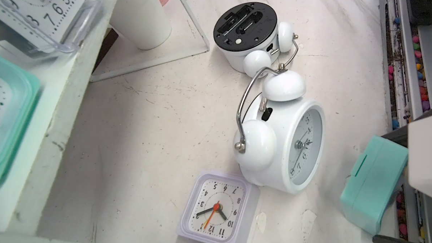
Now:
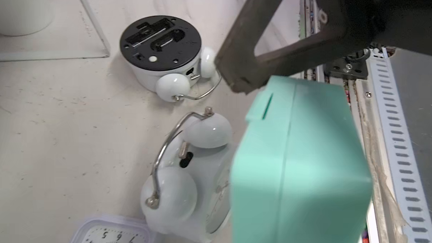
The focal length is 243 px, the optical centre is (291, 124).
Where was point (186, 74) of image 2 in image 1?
[267, 50]
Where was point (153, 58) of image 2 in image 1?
[238, 40]
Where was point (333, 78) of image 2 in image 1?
[422, 26]
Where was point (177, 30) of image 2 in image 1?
[255, 12]
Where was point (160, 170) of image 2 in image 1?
[245, 122]
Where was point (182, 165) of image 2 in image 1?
[263, 118]
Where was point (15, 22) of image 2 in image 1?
[149, 38]
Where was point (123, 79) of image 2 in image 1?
[220, 67]
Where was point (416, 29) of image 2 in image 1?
moved
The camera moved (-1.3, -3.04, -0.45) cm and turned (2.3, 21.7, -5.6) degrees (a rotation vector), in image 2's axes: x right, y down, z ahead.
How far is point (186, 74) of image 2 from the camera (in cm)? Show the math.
Same point in image 1: (267, 50)
Lens distortion: small, but non-square pixels can throw off triangulation
Depth by eye ≈ 29.1 cm
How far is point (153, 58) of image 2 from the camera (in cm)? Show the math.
Same point in image 1: (238, 40)
Lens distortion: small, but non-square pixels can throw off triangulation
Depth by eye ≈ 27.0 cm
